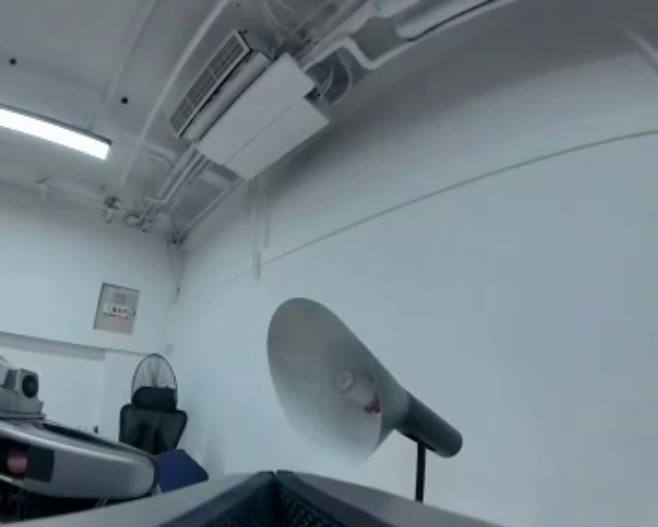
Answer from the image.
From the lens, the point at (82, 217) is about 2.56 m away.
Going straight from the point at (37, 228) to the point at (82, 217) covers 0.53 m.
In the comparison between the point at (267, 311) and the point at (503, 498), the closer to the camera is the point at (503, 498).
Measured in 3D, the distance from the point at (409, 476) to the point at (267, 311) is 1.34 m.
